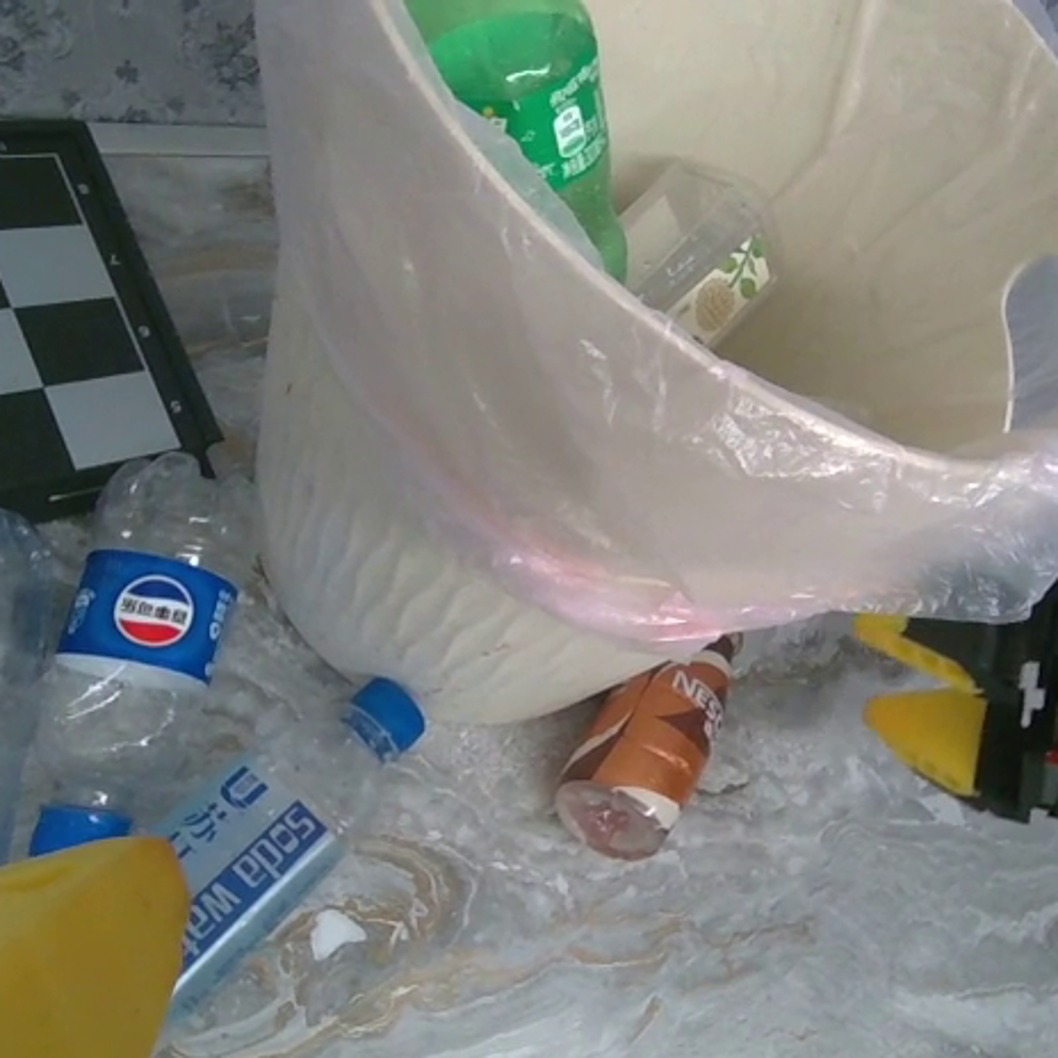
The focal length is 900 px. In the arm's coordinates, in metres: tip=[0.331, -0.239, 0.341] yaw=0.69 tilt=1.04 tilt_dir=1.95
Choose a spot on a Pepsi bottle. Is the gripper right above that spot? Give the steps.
Pepsi bottle: pixel (172, 559)
Spot straight below the gripper: (253, 1006)
Gap right in the picture ≈ -0.065 m
Gap up in the picture ≈ 0.150 m
Picture right, in the arm's axes = (cos(yaw), sin(yaw)) = (cos(0.69), sin(0.69)) = (0.771, 0.637)
Picture up, in the arm's axes = (-sin(yaw), cos(yaw)) = (-0.637, 0.771)
Move = gap right * picture right + gap up * picture up = -0.065 * (0.771, 0.637) + 0.150 * (-0.637, 0.771) = (-0.146, 0.074) m
New position = tip + move = (0.331, -0.239) + (-0.146, 0.074) = (0.185, -0.165) m
Distance to move = sqrt((-0.146)^2 + 0.074^2) = 0.164 m
Lined up (within 0.02 m)? 0.164 >= 0.02, so no
